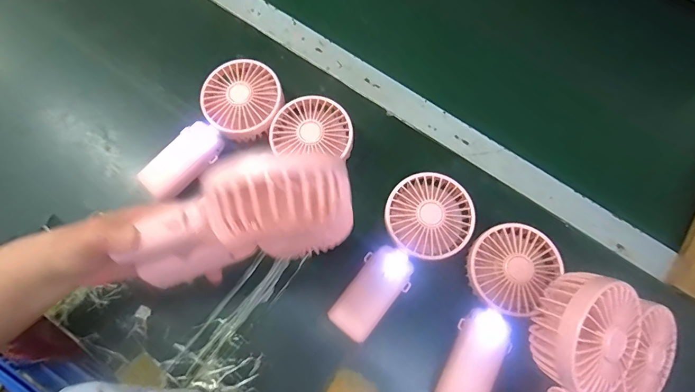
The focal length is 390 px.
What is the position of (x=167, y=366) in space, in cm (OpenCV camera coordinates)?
(-17.6, 16.6, 37.7)

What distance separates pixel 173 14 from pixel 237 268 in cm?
34.6

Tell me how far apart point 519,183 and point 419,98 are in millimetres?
153

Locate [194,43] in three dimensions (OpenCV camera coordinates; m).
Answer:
(-0.199, -0.199, 0.502)

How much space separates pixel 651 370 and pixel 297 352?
1.032 ft

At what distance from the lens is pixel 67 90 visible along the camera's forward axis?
48.3 centimetres

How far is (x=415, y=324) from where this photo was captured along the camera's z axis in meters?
0.406

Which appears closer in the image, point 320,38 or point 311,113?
point 311,113

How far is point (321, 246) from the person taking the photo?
1.162 ft

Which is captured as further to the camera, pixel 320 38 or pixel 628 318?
pixel 320 38

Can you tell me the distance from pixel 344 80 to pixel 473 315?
1.002 feet

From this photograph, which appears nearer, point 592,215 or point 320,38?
point 592,215

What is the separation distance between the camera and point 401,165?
0.435 meters

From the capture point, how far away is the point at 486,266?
14.68 inches

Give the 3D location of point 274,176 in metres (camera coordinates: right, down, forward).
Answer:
(-0.038, -0.010, 0.202)

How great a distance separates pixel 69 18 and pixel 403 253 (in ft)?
1.694

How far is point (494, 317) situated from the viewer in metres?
0.367

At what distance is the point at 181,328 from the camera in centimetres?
39.0

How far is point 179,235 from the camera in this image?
254mm

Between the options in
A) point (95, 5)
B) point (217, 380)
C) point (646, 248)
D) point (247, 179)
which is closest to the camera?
point (247, 179)

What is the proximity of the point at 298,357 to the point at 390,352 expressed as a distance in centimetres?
9.5

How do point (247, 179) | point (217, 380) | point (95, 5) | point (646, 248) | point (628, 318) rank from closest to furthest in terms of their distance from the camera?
point (247, 179), point (628, 318), point (217, 380), point (646, 248), point (95, 5)

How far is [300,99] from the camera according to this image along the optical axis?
1.377 ft
